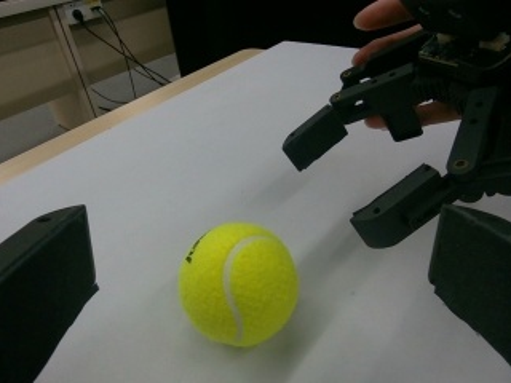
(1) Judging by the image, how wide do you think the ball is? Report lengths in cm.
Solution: 6.4 cm
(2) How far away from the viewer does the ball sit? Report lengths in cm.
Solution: 16.9 cm
